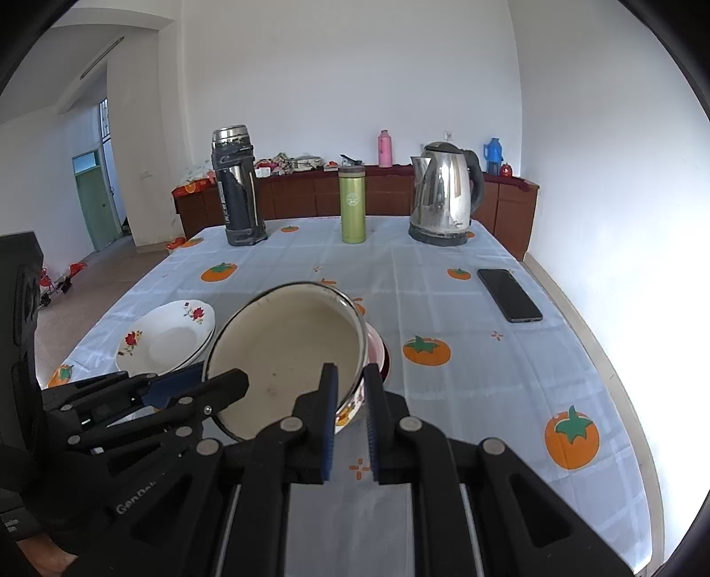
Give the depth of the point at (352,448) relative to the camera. 0.236 m
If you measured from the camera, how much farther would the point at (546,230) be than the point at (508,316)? 1.419 m
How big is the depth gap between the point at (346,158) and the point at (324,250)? 1.654 m
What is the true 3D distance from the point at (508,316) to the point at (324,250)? 0.419 m
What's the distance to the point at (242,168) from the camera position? 0.576 m
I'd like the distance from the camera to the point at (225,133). 0.532 m
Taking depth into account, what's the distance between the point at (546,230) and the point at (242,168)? 2.312 m
